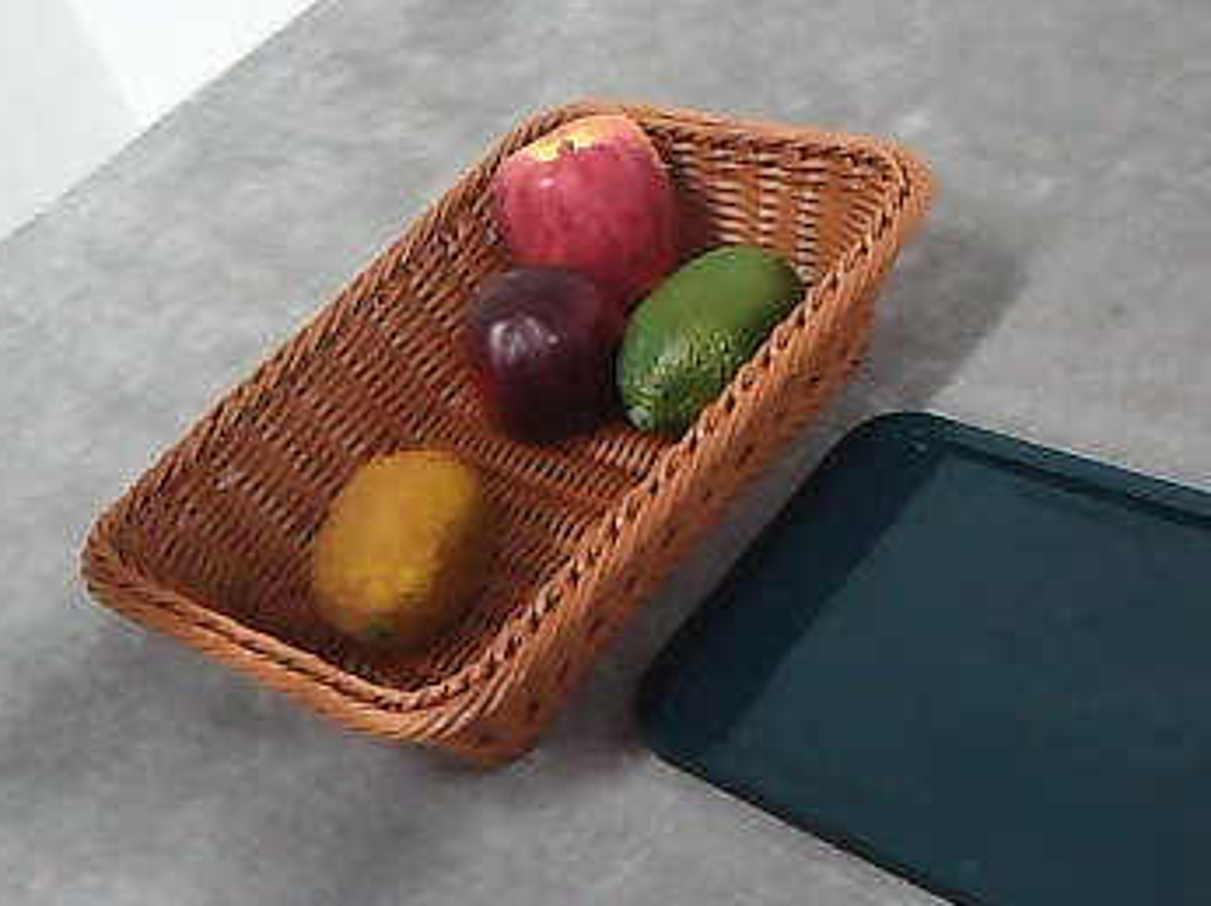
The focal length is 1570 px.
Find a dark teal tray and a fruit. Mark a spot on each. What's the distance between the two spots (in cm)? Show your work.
Dark teal tray: at (1188, 732), depth ≈ 44.6 cm
Fruit: at (719, 306), depth ≈ 54.0 cm
Difference in the image plane ≈ 19.0 cm
Depth difference = 54.0 − 44.6 = 9.4 cm
Straight-line distance = √(difference in the image plane² + depth difference²) = √(19.0² + 9.4²) = 21.2 cm
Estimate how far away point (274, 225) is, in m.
0.771
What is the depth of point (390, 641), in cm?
52.3
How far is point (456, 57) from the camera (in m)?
0.838
